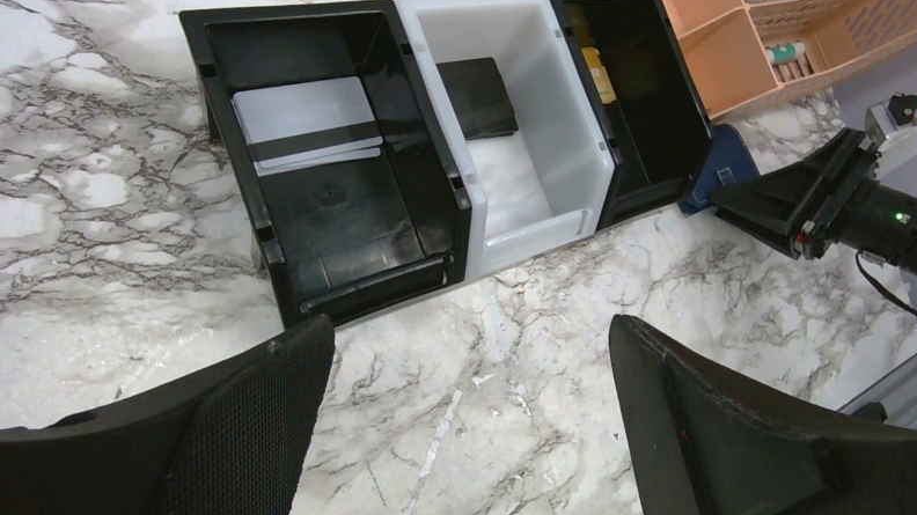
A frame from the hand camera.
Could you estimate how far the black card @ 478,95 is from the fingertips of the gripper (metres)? 0.298
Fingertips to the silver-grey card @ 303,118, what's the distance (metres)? 0.258
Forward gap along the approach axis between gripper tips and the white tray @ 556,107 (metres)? 0.254
